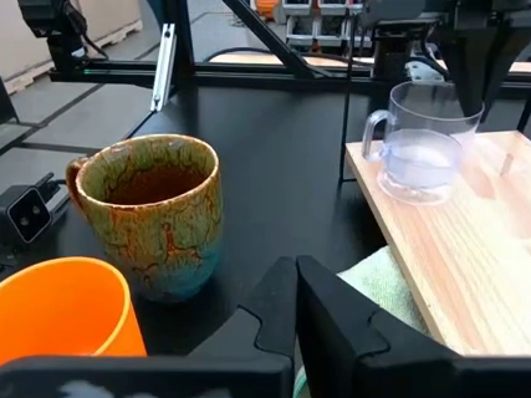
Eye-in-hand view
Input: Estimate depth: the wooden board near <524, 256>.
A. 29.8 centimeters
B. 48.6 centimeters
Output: A
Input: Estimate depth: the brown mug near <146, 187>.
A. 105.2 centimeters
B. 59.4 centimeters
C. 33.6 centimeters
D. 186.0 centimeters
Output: C
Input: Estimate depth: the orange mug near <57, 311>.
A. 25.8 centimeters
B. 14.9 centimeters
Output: A
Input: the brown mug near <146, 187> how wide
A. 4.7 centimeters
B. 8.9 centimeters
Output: B
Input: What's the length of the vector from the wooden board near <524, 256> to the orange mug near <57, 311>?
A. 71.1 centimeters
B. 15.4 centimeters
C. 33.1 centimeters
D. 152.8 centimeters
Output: C
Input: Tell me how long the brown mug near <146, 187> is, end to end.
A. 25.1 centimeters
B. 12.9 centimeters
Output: B
